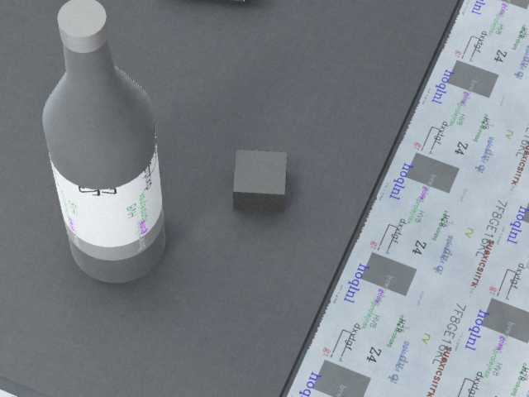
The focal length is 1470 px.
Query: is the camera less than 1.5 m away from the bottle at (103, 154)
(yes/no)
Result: yes
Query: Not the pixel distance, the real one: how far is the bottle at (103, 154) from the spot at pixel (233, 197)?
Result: 0.202 m
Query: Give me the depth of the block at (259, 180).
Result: 1.168 m
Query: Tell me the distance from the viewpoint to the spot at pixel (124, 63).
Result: 1.257 m
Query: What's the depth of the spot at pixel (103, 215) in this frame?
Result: 1.058 m
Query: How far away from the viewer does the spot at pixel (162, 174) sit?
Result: 1.205 m
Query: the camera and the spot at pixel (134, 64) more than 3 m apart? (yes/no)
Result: no
